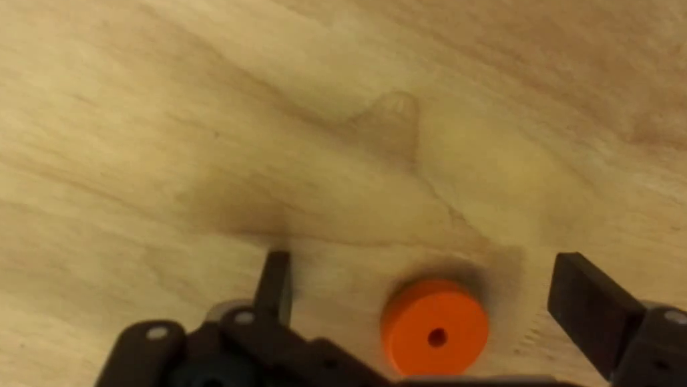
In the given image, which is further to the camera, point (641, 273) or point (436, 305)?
point (641, 273)

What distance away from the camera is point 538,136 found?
0.161 m

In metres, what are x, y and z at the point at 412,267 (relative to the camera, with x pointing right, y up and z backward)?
(0.023, -0.025, -0.165)

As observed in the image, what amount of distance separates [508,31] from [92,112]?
0.397ft

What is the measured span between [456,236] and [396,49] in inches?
2.51

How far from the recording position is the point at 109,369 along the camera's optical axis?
0.092m

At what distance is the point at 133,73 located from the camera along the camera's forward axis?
0.431ft

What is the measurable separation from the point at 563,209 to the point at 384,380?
0.112 meters

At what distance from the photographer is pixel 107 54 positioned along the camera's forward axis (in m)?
0.129

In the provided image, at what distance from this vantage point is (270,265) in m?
0.140

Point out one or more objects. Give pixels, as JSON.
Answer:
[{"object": "orange ring", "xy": [439, 320]}]

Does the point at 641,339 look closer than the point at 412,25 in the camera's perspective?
Yes

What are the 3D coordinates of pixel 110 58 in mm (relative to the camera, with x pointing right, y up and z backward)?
(-62, 36, -129)

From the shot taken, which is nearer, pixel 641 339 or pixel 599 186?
pixel 641 339

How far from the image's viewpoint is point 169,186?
142 mm

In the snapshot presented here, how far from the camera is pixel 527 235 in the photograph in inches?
6.73

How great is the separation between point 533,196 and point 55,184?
14.8 centimetres

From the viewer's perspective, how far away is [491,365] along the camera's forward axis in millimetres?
185
